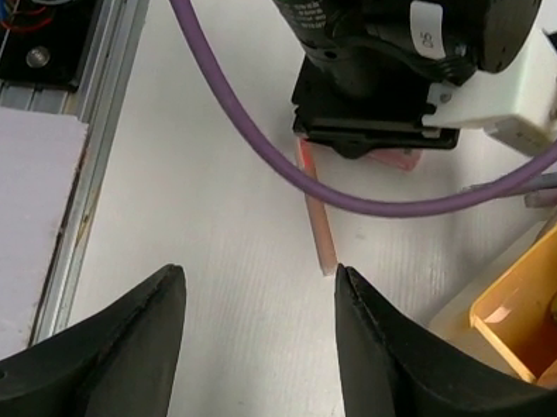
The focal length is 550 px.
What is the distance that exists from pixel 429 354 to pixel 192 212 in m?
0.345

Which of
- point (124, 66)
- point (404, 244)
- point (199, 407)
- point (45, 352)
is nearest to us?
point (45, 352)

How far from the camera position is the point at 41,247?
417 mm

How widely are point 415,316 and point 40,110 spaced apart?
0.340m

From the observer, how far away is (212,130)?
44.0 centimetres

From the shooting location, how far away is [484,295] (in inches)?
8.59

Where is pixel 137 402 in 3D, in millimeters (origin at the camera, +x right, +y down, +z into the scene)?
(-26, 35, 100)

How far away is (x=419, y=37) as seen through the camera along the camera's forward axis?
217 mm

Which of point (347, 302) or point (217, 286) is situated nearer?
point (347, 302)

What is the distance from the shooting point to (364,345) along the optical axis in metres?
0.098

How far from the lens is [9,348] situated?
0.396 m

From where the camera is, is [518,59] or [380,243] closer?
[518,59]

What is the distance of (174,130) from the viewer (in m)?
0.442

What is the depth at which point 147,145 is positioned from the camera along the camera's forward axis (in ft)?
1.443

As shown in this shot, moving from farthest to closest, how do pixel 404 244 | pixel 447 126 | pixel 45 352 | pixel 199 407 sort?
pixel 404 244 → pixel 199 407 → pixel 447 126 → pixel 45 352

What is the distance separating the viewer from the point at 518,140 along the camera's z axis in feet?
0.943

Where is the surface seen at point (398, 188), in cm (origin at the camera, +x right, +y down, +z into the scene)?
(9.0, -1.5, 41.4)

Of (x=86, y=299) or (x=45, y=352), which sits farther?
(x=86, y=299)

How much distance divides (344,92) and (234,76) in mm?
166

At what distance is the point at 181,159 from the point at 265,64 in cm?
10.6

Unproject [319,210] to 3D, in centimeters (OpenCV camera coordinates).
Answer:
(3.0, 0.2, 41.1)

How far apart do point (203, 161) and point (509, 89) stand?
242 millimetres

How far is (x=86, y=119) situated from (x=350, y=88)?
245mm
